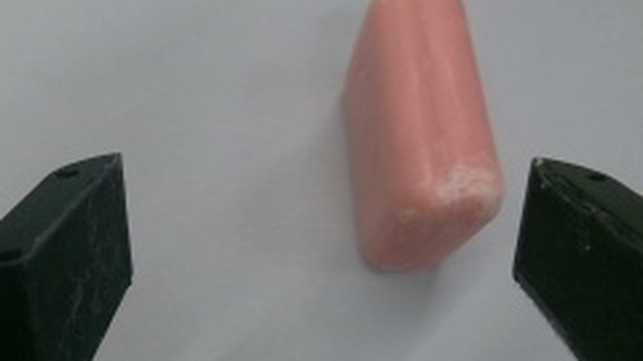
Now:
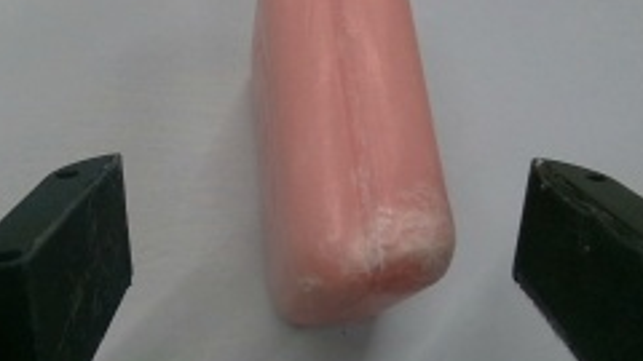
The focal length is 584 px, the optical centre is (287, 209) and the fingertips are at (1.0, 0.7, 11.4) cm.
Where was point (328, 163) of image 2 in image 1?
[420, 137]
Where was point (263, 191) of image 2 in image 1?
[357, 171]
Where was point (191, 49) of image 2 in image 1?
[295, 72]
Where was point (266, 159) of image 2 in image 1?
[363, 145]
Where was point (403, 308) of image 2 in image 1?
[459, 261]
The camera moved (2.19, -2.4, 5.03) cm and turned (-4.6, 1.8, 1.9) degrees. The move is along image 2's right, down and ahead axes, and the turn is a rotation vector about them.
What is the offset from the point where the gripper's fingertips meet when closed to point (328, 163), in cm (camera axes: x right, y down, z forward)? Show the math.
Same point in image 1: (420, 137)
Lens distortion: small
Corrected for the turn = (420, 137) rotated by (4.6, -1.8, -1.9) degrees = (399, 85)
Parallax in y = 85 − 163 = -78 px
Pixels from centre = 85 − 209 = -124 px
Depth = (focal length × move down − pixels from centre × move ahead) ÷ parallax = (584 × (-2.4) − (-124) × 5.03) ÷ (-78) = (-1401.6 − (-623.72)) ÷ (-78) = -777.88 ÷ (-78) = 10.0 cm
Right of the camera = (x − centre x) × depth ÷ focal length = (328 − 287) × 10.0 ÷ 584 = 0.7 cm
Down from the camera = (y − centre y) × depth ÷ focal length = (163 − 209) × 10.0 ÷ 584 = -0.8 cm
From the fingertips = (right, down, depth) − fingertips = (0.7, -0.8, 10.0) − (1.0, 0.7, 11.4) = (-0.3, -1.5, -1.4) cm
Between the fingers? no
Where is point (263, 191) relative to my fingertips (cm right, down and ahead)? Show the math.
Same point in image 1: (357, 171)
Lens distortion: small
Corrected for the turn = (357, 171) rotated by (4.6, -1.8, -1.9) degrees = (337, 122)
Parallax in x = 337 − 263 = 74 px
Pixels from centre = 337 − 287 = 50 px
Depth = (focal length × move right − pixels from centre × move ahead) ÷ parallax = (584 × 2.19 − 50 × 5.03) ÷ 74 = (1278.96 − 251.5) ÷ 74 = 1027.46 ÷ 74 = 13.9 cm
Right of the camera = (x − centre x) × depth ÷ focal length = (263 − 287) × 13.9 ÷ 584 = -0.6 cm
Down from the camera = (y − centre y) × depth ÷ focal length = (191 − 209) × 13.9 ÷ 584 = -0.4 cm
From the fingertips = (right, down, depth) − fingertips = (-0.6, -0.4, 13.9) − (1.0, 0.7, 11.4) = (-1.6, -1.1, 2.5) cm
Between the fingers? no
